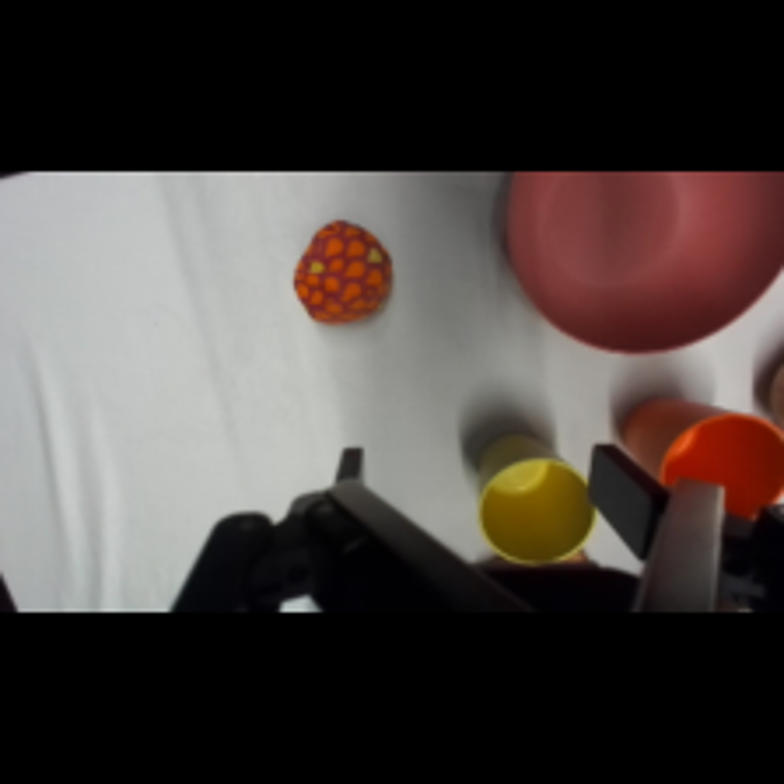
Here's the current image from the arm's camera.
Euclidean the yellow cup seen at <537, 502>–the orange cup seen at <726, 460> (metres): 0.138
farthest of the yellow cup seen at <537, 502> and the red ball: yellow cup
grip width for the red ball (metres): 0.065
